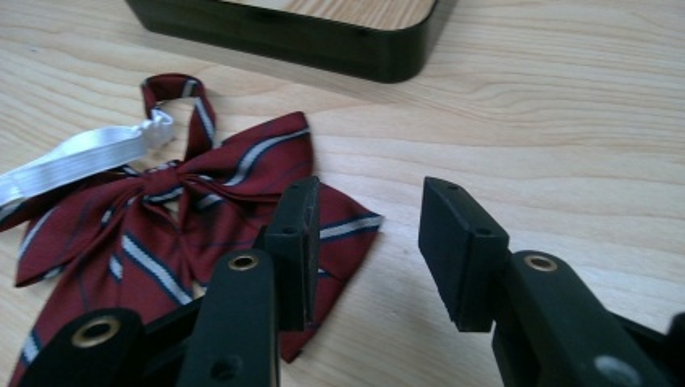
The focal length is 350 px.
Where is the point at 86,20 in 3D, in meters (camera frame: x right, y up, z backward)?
(-0.182, 0.124, -0.248)

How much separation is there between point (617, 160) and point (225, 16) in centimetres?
19.8

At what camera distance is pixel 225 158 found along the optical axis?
0.145 metres

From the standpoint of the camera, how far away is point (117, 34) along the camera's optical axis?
234 millimetres

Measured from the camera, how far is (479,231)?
7.2 cm

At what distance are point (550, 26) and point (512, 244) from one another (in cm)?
12.8

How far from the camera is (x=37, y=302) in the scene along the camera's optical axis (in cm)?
14.2

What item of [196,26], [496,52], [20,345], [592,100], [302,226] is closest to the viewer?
[302,226]

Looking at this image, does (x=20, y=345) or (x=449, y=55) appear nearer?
(x=20, y=345)

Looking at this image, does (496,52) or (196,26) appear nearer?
(496,52)

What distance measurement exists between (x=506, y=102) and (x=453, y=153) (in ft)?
0.129

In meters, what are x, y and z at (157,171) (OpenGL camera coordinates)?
(-0.077, 0.009, -0.147)

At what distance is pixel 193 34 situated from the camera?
8.37 inches

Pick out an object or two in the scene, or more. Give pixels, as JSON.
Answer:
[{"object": "bow tie", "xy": [201, 210]}]

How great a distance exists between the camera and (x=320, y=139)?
0.545 ft

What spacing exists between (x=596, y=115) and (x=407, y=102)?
3.25 inches

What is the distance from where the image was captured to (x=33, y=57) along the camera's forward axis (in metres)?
0.233

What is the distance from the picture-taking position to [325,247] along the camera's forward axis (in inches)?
5.17
